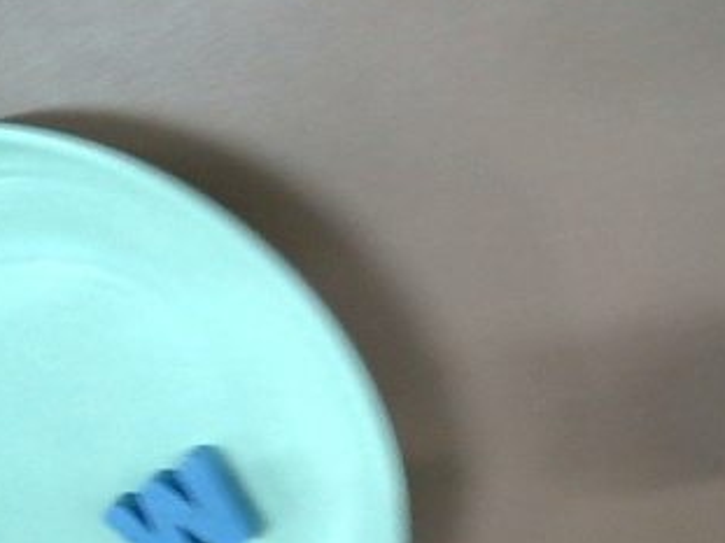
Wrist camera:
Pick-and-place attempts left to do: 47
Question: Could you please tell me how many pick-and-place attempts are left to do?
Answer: There are 47 pick-and-place attempts left to do.

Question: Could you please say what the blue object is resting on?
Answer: The blue object is resting on a pale mint-green plate.

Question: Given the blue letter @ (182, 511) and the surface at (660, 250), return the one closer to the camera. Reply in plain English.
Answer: It looks like the surface at (660, 250) is nearer.

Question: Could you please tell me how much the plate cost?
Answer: Can't tell from the photo.

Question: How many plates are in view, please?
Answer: One plate.

